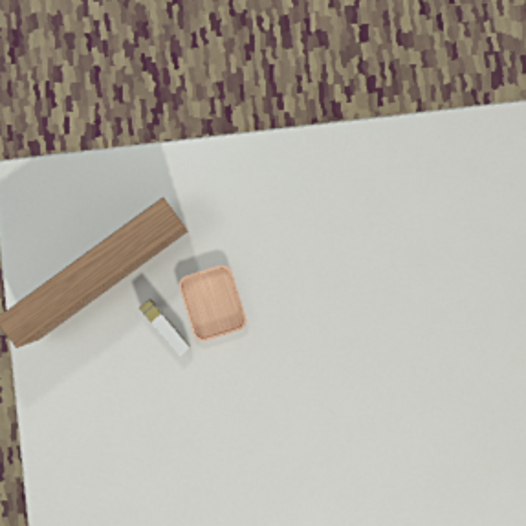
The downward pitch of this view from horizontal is 88°.
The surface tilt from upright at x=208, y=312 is 90°.
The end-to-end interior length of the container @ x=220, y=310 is 6.5 cm.
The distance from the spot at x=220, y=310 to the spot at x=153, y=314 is 7.6 cm.
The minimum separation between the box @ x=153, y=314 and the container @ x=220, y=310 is 1.0 cm.
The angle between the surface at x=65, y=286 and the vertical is 90°.
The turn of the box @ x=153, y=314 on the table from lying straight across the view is 49°.
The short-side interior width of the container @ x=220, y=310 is 5.2 cm.
